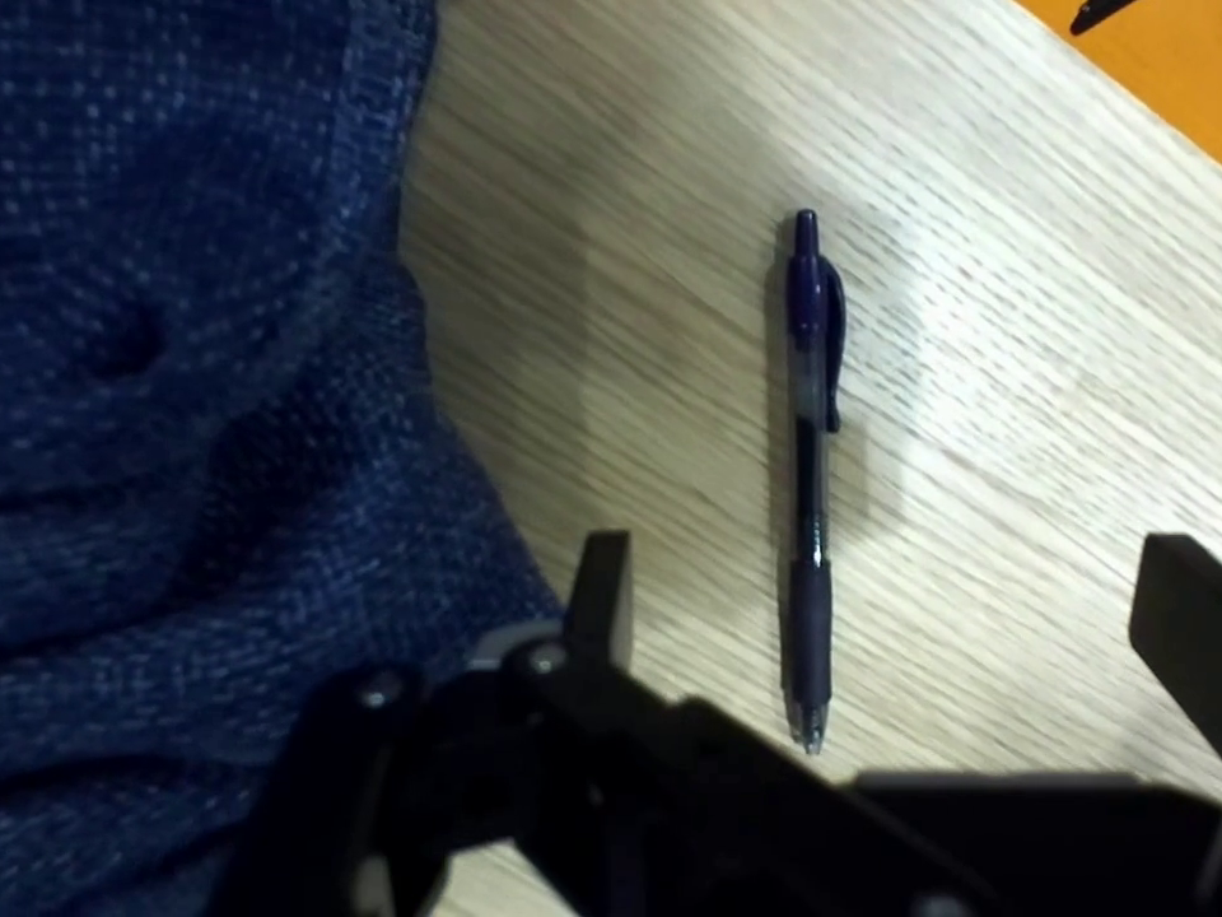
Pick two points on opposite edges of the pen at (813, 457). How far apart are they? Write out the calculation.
True span ≈ 14.4 cm
Endpoints: (811, 753), (815, 214)
Span in the image = √((815 − 811)² + (753 − 214)²) = 539 px
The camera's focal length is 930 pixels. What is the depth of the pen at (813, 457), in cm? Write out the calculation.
Distance from the camera = focal length × true span ÷ span in the image = 930 × 14.4 ÷ 539 = 24.8 cm
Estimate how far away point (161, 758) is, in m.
0.172
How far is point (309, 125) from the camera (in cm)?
16.0
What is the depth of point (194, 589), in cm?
16.9
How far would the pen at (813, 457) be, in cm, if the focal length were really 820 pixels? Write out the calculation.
Distance from the camera = focal length × true span ÷ span in the image = 820 × 14.4 ÷ 539 = 21.9 cm
